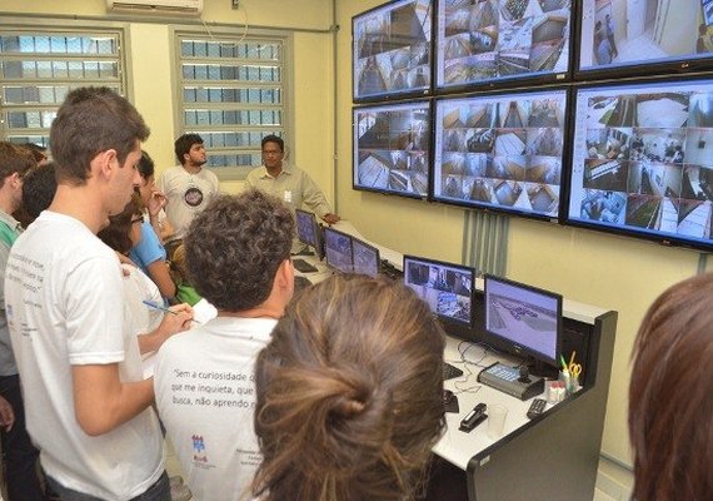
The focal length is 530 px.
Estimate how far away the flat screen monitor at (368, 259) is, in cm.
292.2
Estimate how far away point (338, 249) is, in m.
3.318
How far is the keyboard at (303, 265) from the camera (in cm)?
364.8
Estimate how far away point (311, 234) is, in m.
3.908
